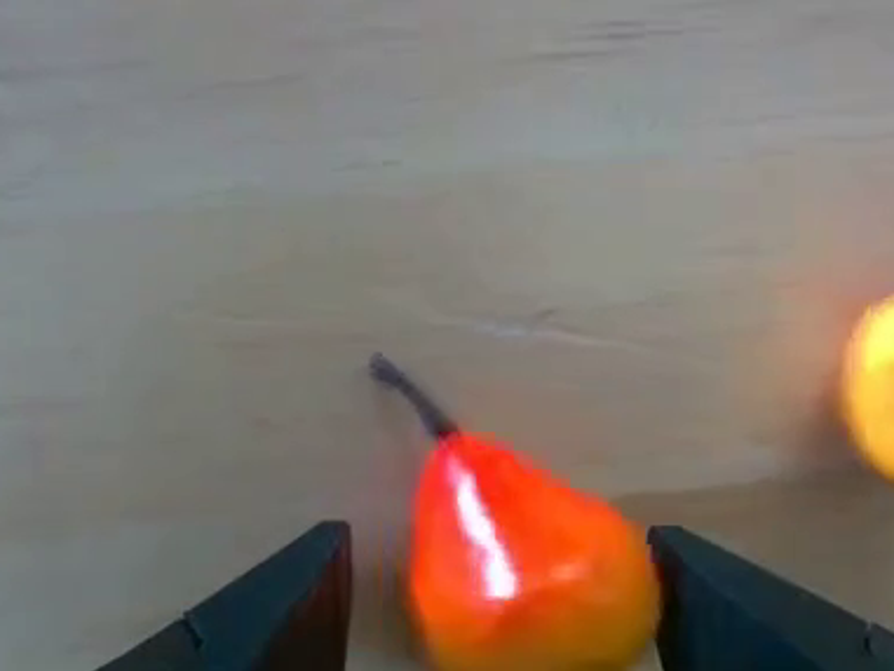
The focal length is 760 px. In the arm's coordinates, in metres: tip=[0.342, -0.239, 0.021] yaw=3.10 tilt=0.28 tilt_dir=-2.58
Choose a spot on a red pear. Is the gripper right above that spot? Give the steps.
Red pear: pixel (526, 575)
Spot straight below the gripper: (495, 560)
Offset right in the picture ≈ -0.003 m
Offset up in the picture ≈ 0.006 m
Picture right, in the arm's axes = (cos(yaw), sin(yaw)) = (cos(3.10), sin(3.10)) = (-0.999, 0.042)
Picture up, in the arm's axes = (-sin(yaw), cos(yaw)) = (-0.042, -0.999)
Move = offset right · picture right + offset up · picture up = -0.003 · (-0.999, 0.042) + 0.006 · (-0.042, -0.999) = (0.003, -0.006) m
Target = tip + move = (0.342, -0.239) + (0.003, -0.006) = (0.345, -0.245) m
Length of the move = √(0.003² + (-0.006)²) = 0.007 m
Lined up (within 0.02 m)? 0.007 < 0.02, so yes
